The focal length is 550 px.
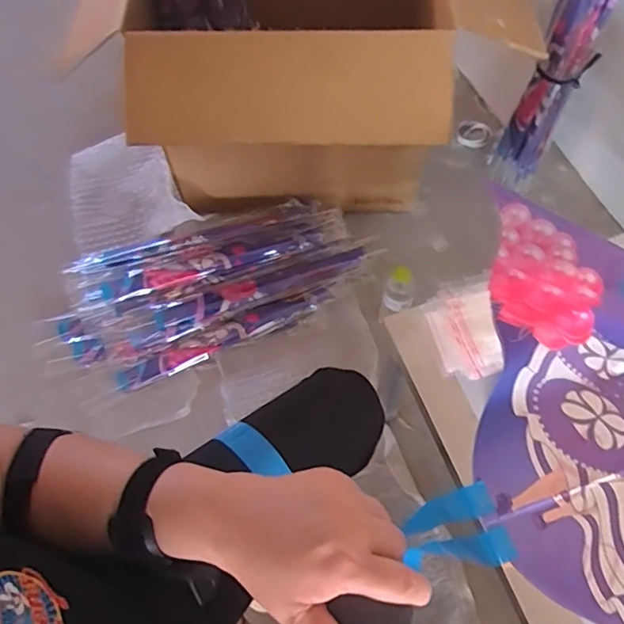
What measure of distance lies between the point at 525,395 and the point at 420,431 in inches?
17.64

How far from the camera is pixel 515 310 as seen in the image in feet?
2.493

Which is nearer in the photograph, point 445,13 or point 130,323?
point 445,13

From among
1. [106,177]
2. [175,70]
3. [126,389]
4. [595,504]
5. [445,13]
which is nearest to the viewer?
[595,504]

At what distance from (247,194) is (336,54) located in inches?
17.35

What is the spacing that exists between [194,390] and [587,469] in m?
0.794

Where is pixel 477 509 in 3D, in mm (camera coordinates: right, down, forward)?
(205, 244, 673)

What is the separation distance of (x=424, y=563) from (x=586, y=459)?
47.6 cm

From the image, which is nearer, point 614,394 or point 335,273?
point 614,394

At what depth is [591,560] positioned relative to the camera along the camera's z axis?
0.640 m

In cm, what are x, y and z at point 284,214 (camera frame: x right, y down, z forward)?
(-6.6, -23.3, 130.9)

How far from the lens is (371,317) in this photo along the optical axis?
4.248ft

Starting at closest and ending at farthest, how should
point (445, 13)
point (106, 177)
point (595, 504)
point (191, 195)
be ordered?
point (595, 504), point (445, 13), point (191, 195), point (106, 177)

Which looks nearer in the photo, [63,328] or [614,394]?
[614,394]

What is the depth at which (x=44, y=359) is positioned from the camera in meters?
1.210

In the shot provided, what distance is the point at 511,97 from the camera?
149.1cm

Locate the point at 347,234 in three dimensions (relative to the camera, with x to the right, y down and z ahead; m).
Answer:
(0.084, -0.187, 1.305)

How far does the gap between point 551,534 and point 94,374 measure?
95.5 cm

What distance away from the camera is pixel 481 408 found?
723 millimetres

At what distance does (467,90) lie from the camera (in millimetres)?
1557

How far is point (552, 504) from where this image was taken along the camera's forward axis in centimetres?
66.5

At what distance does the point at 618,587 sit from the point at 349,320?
2.388ft

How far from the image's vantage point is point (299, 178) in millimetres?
1243
